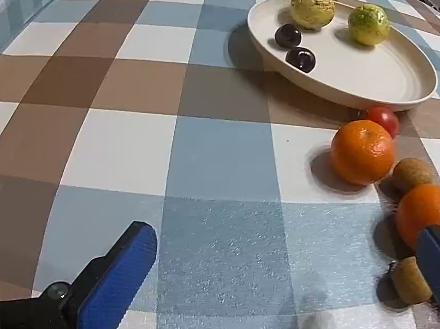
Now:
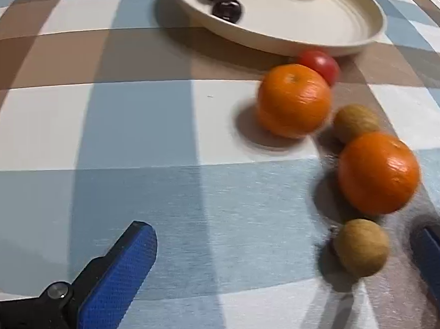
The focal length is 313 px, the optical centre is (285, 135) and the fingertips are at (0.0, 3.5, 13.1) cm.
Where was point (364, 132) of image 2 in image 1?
[420, 183]
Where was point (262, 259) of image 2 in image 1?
[332, 286]
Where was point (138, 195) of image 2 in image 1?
[226, 224]
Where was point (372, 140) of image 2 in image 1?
[427, 191]
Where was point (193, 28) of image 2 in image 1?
[268, 72]
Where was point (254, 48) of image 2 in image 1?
[324, 98]
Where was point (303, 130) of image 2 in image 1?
[372, 179]
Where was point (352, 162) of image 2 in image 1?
[409, 208]
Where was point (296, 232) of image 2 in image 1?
[360, 265]
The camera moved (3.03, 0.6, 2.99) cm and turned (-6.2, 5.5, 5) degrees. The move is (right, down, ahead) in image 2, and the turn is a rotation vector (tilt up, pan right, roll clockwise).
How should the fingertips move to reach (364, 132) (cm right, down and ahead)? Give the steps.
Match in image 1: (420, 183)
Lens distortion: too large to triangulate
Estimated depth ≈ 19.8 cm
Right of the camera = (x - centre x) × depth / focal length = (364 - 285) × 19.8 / 313 = 5.0 cm
Down from the camera = (y - centre y) × depth / focal length = (132 - 135) × 19.8 / 313 = -0.2 cm
From the fingertips = (right, down, depth) - fingertips = (5.0, -0.2, 19.8) - (0.0, 3.5, 13.1) = (5.0, -3.7, 6.7) cm
Would closing now pinch that exact spot? no
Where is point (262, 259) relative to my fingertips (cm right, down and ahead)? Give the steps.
Match in image 1: (332, 286)
Lens distortion: too large to triangulate
Estimated depth ≈ 15.1 cm
Right of the camera ≈ -1.2 cm
Down from the camera ≈ 6.4 cm
From the fingertips = (right, down, depth) - fingertips = (-1.2, 6.4, 15.1) - (0.0, 3.5, 13.1) = (-1.2, 2.9, 2.0) cm
Would closing now pinch that exact spot? no
